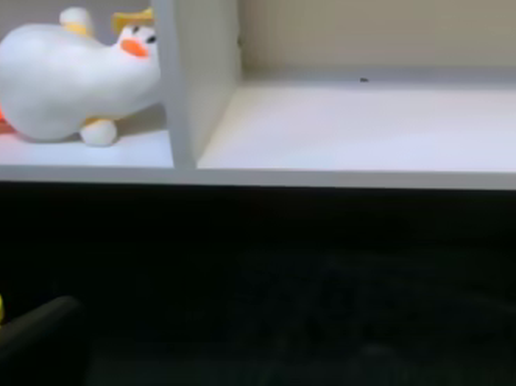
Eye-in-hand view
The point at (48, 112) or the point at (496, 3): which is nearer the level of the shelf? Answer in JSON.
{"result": "point at (48, 112)"}
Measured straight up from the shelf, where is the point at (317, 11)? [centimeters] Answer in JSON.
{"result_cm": 5.2}
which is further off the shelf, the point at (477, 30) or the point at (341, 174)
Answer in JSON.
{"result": "point at (477, 30)"}
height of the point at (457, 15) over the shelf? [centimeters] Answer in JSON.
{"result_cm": 5.0}
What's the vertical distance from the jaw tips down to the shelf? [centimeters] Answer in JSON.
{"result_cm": 8.6}
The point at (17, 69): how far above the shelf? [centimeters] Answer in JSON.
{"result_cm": 5.6}
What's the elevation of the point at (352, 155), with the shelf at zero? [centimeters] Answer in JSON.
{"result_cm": 0.0}
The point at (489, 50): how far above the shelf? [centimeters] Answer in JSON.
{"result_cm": 1.9}
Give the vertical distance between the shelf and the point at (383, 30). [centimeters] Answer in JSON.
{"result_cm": 3.5}
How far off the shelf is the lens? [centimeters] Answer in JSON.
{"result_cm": 16.1}
